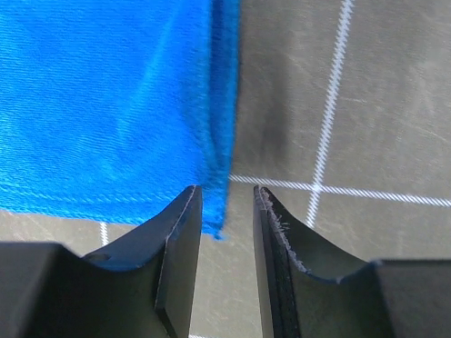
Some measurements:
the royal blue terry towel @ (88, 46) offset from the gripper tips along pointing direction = 45 millimetres
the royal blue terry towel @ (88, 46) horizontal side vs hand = Left
